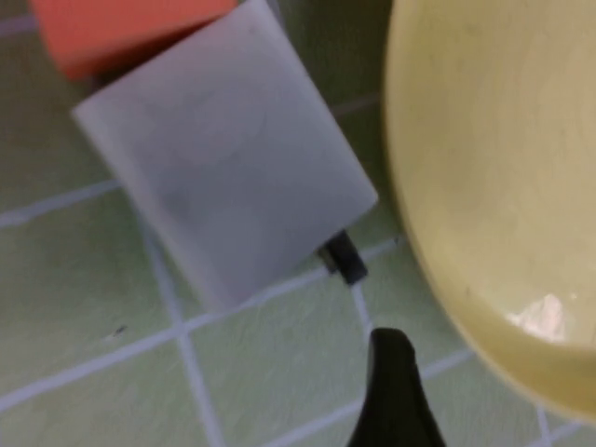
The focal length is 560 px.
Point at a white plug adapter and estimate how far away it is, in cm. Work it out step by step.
Position in the image: (223, 154)
Edge pixels: (165, 51), (297, 265)
Size in pixels = √((297 - 165)² + (265 - 51)²) = 251 px
Physical size ≈ 5.0 cm
Depth = focal length × physical size / size in pixels = 560 × 5.0 / 251 = 11.2 cm
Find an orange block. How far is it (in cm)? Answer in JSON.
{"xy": [120, 28], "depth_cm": 10.1}
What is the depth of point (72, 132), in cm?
13.0
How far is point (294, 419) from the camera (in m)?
0.152
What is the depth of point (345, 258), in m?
0.145
